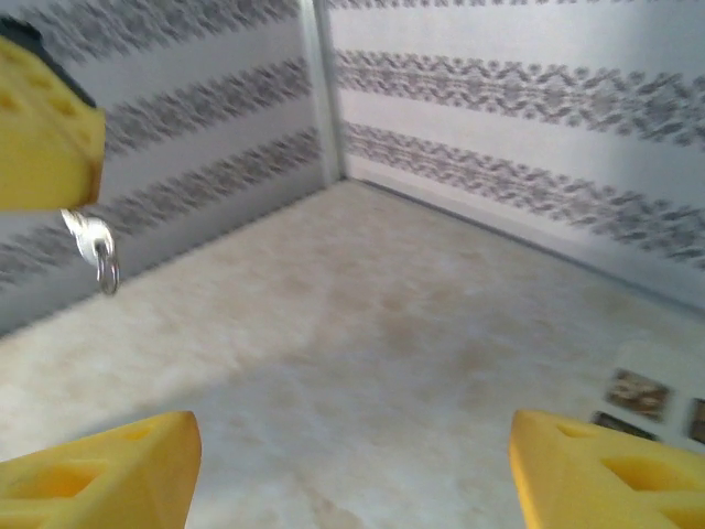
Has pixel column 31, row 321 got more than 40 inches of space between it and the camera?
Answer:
no
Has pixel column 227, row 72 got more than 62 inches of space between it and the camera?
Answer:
no
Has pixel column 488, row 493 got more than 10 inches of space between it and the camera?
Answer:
yes
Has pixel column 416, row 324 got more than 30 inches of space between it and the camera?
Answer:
no
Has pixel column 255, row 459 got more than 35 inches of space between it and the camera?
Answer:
no
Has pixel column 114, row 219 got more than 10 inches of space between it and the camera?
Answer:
yes
